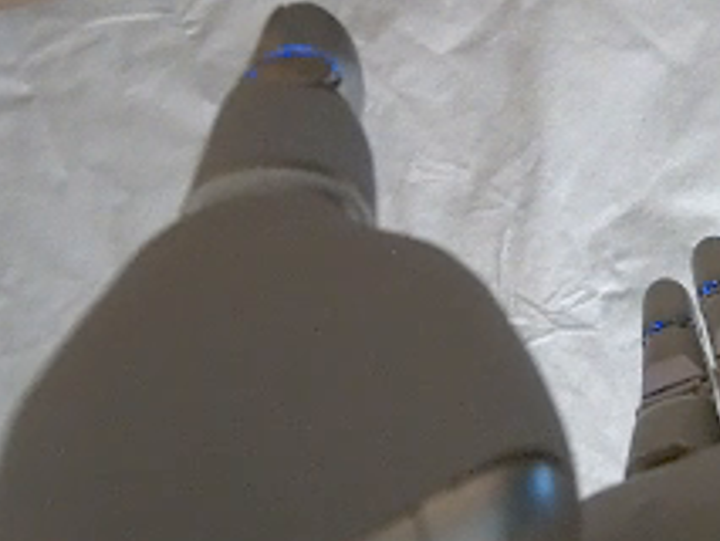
Is the point at (163, 153) further away from the camera than the point at (718, 32)? yes
distance the point at (718, 32) and the point at (5, 292) 55.1 cm
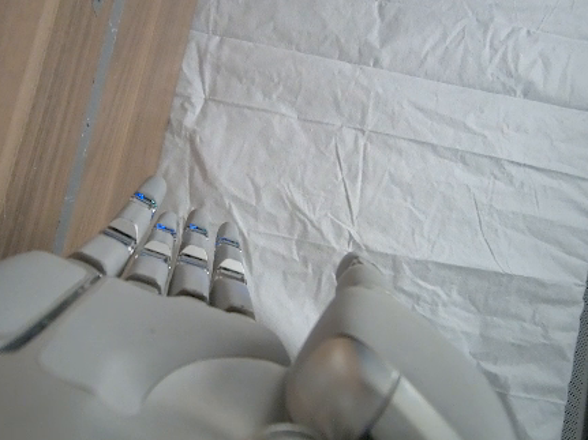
Is the point at (90, 100) further away from the camera than the point at (228, 72)? no
distance the point at (539, 365) and the point at (303, 131) 59.9 cm
